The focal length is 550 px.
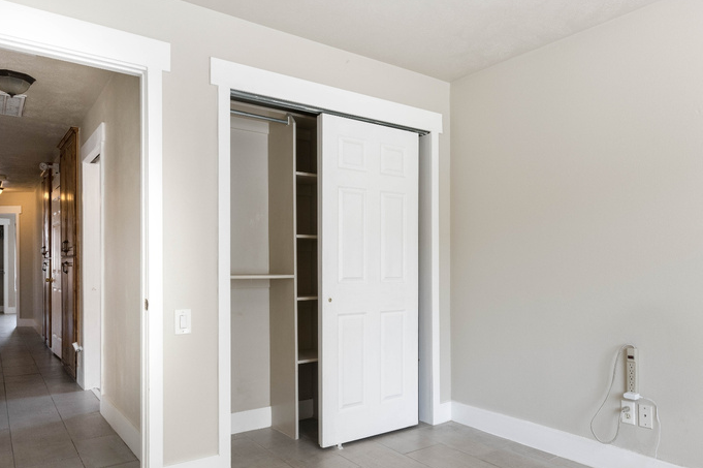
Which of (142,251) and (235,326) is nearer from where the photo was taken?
(142,251)

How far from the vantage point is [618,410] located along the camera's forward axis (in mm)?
2943

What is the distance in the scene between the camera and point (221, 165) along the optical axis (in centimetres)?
321

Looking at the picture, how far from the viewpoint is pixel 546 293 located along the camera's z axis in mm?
3405

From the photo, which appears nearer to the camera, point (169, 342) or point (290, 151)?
point (169, 342)

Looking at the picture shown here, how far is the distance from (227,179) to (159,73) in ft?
2.05

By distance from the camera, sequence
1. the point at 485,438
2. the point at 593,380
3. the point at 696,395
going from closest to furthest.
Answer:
the point at 696,395 < the point at 593,380 < the point at 485,438

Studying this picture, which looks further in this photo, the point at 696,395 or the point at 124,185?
the point at 124,185

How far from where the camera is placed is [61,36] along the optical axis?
9.12ft

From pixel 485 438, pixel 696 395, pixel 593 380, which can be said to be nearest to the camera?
pixel 696 395

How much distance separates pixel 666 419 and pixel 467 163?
219 cm

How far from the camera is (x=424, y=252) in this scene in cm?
415

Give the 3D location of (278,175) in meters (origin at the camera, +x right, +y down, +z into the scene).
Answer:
(-0.51, -0.42, 4.10)

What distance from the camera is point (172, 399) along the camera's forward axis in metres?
3.00

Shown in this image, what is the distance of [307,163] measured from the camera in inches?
171

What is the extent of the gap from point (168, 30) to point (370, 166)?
1444mm

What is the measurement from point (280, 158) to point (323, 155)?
0.54m

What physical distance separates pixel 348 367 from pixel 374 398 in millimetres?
312

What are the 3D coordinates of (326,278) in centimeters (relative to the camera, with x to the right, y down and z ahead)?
(-15, 29, 364)

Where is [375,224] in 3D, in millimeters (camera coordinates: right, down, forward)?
(174, -60, 3853)

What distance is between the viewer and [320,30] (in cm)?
342

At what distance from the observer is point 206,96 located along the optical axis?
10.5ft

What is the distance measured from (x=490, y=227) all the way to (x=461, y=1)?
1.54 m
